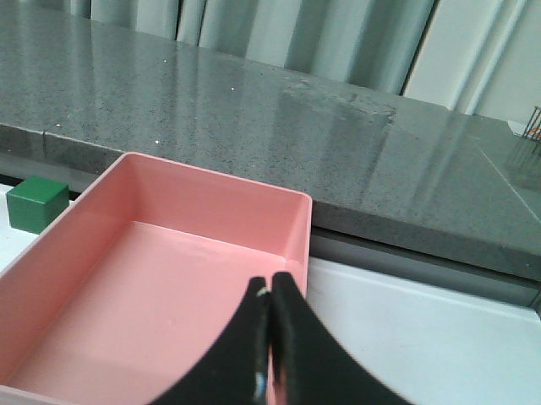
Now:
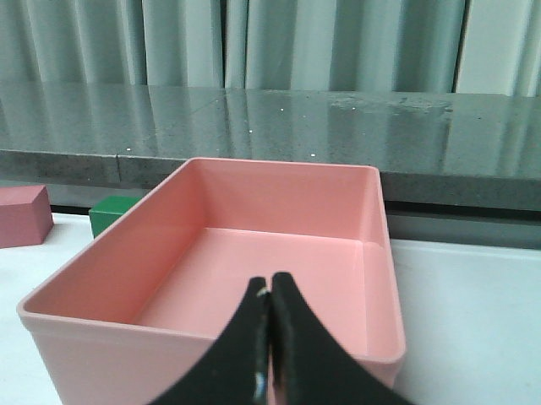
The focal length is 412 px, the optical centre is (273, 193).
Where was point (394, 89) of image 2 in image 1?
[347, 80]
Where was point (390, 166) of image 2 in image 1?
[324, 194]
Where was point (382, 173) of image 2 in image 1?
[315, 201]
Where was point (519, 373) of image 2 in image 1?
out of view
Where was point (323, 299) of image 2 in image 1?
hidden
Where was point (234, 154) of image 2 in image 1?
[174, 152]
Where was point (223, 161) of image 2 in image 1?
[160, 162]
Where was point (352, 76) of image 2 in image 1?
[310, 53]
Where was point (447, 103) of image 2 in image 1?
[392, 110]
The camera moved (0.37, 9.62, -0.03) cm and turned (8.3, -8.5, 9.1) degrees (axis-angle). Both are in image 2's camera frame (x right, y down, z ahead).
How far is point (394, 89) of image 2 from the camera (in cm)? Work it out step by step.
Match in image 1: (347, 80)
Lens distortion: small
Without the rotation = (347, 80) rotated by (-8.3, 8.5, -9.1) degrees = (394, 124)
Disparity in y = 124 - 89 = 35 px
Pixels from centre = 124 - 193 = -69 px
Depth = (focal length * move down - pixels from centre * move ahead) / disparity = (412 * 9.62 - (-69) * (-0.03)) / 35 = (3963.44 - 2.07) / 35 = 3961.37 / 35 = 113.2 cm
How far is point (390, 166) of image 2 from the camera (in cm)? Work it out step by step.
Match in image 1: (324, 194)
Lens distortion: small
Without the rotation = (324, 194) rotated by (-8.3, 8.5, -9.1) degrees = (393, 241)
Disparity in y = 241 - 166 = 75 px
Pixels from centre = 241 - 193 = 48 px
Depth = (focal length * move down - pixels from centre * move ahead) / disparity = (412 * 9.62 - 48 * (-0.03)) / 75 = (3963.44 - (-1.44)) / 75 = 3964.88 / 75 = 52.9 cm
